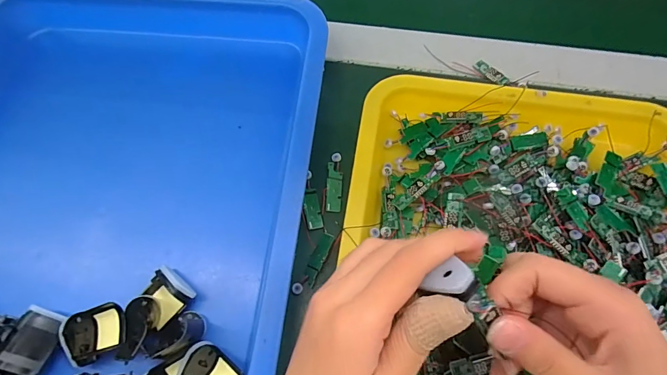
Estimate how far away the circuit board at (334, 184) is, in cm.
32.1
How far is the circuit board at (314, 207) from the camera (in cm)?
31.5
